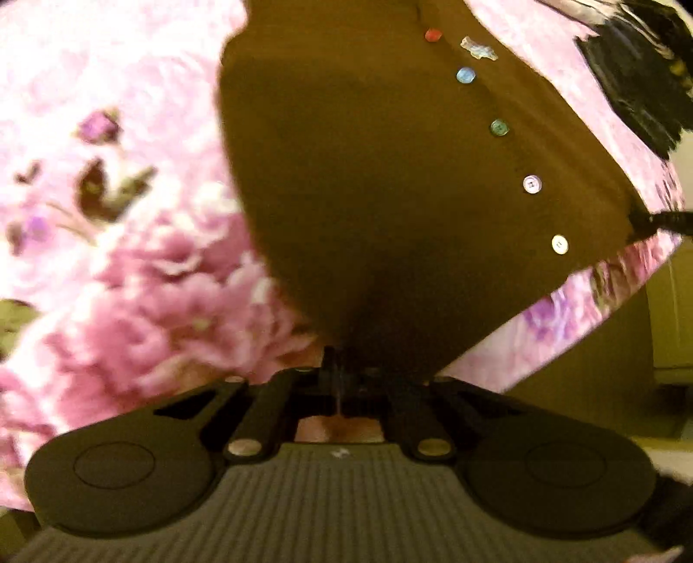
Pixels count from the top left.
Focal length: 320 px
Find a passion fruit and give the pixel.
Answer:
Not in frame
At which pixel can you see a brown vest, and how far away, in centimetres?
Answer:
(390,182), 23.2 cm
